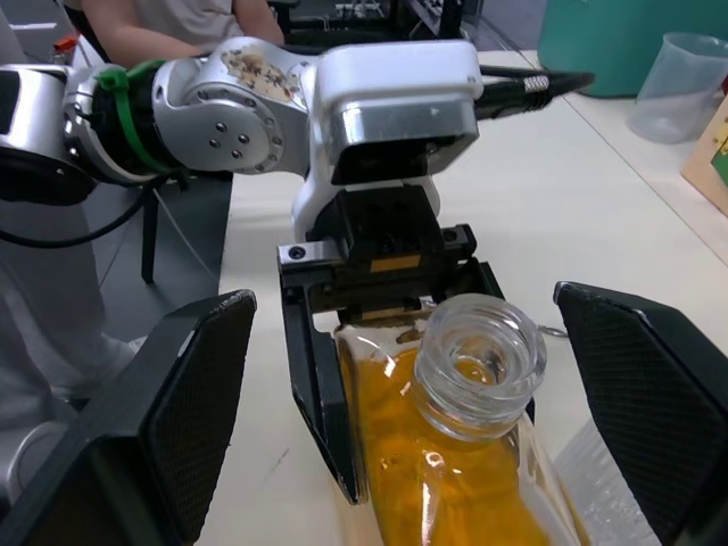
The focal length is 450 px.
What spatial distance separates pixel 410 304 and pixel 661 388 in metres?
0.115

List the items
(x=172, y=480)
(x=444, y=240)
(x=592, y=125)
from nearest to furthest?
1. (x=172, y=480)
2. (x=444, y=240)
3. (x=592, y=125)

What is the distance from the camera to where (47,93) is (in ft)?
0.778

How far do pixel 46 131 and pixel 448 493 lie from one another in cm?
26.0

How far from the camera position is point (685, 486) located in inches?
2.50

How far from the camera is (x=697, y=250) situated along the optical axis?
14.27 inches

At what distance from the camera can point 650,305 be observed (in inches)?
3.03

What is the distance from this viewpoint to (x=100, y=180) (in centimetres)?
25.6

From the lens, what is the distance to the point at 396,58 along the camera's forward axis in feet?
0.355

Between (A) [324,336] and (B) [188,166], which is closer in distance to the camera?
(A) [324,336]

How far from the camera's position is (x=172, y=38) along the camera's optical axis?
0.866 metres

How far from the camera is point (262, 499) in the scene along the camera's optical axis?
215 millimetres

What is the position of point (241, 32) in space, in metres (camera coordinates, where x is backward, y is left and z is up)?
(-1.041, 0.289, 0.553)

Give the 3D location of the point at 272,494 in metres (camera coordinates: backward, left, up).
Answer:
(-0.217, 0.045, -0.110)

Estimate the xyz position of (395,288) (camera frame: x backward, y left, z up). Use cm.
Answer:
(-17.1, -1.1, -0.7)

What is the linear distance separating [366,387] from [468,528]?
4.1cm

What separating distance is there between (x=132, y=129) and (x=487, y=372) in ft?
0.705

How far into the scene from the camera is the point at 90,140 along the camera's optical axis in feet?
0.755

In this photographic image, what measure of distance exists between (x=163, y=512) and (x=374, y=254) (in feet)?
0.331

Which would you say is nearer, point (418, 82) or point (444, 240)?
point (418, 82)

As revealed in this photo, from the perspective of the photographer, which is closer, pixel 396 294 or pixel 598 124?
pixel 396 294

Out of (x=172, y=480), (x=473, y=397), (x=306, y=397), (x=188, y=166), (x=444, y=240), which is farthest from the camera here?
(x=188, y=166)

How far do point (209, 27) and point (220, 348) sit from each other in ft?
3.606
